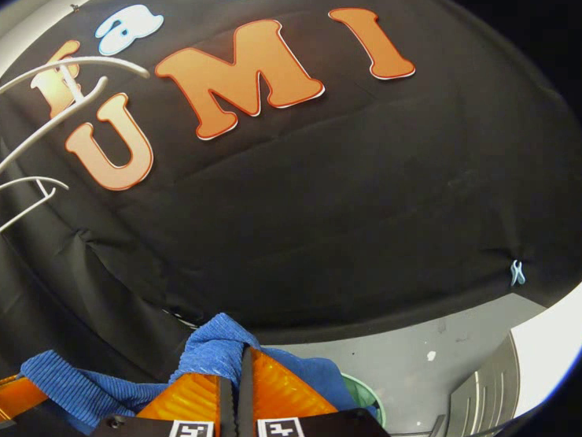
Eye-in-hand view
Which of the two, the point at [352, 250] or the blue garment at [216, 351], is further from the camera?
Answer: the point at [352, 250]
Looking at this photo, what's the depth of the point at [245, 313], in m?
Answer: approximately 1.053 m
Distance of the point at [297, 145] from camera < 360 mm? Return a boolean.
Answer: false
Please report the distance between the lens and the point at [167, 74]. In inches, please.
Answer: approximately 21.0 in
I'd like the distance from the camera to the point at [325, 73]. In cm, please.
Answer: approximately 57.7 cm
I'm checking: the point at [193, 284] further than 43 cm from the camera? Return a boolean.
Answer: true
